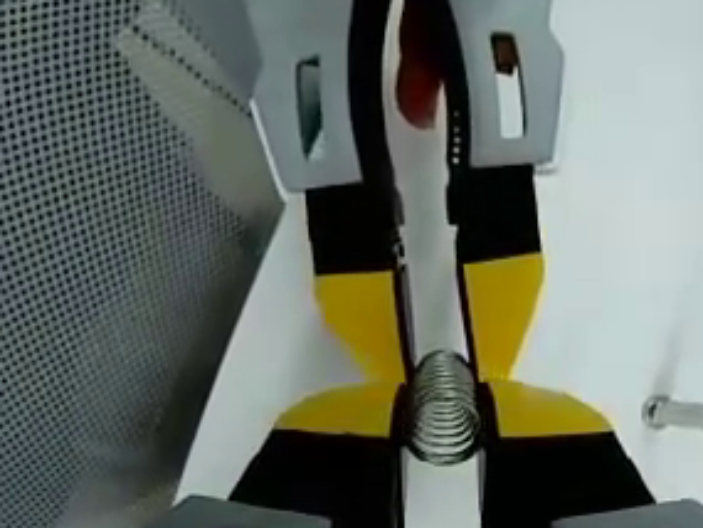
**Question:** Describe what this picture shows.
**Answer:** A gripper with black, yellow and grey jaws is around a metal spring over a white surface, with a grey perforated surface on the left and a small metal rod-like object on the right.

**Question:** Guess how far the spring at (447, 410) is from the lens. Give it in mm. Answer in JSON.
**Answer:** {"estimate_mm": 113}

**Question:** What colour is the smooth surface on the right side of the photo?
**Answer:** White.

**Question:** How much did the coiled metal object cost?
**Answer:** Can't tell from the photo.

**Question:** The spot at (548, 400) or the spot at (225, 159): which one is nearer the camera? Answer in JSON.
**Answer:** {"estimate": "spot at (548, 400)"}

